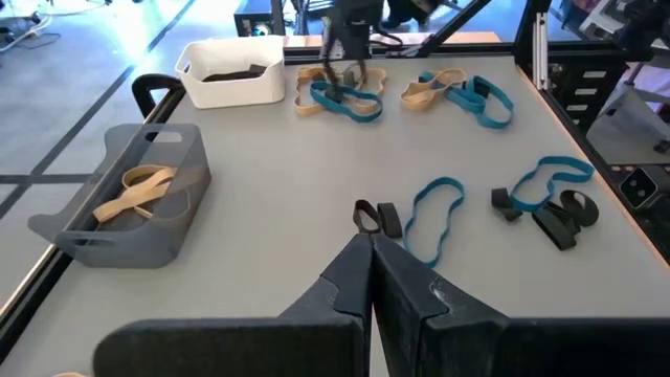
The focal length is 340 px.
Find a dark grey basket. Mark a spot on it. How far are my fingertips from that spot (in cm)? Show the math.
Where the fingertips would meet: at (369, 251), depth ≈ 11.0 cm
Dark grey basket: at (129, 242), depth ≈ 36.3 cm
Ahead = object depth − fingertip depth = 36.3 − 11.0 = 25.3 cm
Right of the fingertips ≈ -23.6 cm
Down from the fingertips ≈ 3.5 cm
Straight-line distance = √(ahead² + right² + down²) = √(25.3² + (-23.6)² + 3.5²) = 34.8 cm
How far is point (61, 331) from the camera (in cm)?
35.4
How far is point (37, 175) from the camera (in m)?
1.832
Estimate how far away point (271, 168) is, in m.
0.524
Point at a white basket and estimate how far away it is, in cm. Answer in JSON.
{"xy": [213, 57], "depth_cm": 71.8}
